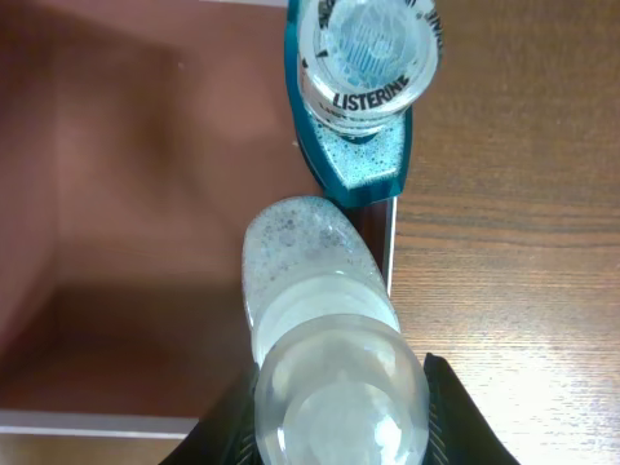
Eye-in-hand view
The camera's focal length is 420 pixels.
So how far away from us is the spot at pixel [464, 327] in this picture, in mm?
282 mm.
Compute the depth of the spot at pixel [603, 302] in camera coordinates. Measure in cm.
28.2 cm.
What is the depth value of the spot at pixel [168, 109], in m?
0.261 m.
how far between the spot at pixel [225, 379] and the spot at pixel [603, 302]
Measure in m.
0.258 m.
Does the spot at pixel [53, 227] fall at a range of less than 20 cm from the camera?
Nope.
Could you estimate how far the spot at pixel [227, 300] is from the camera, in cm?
27.4 cm.
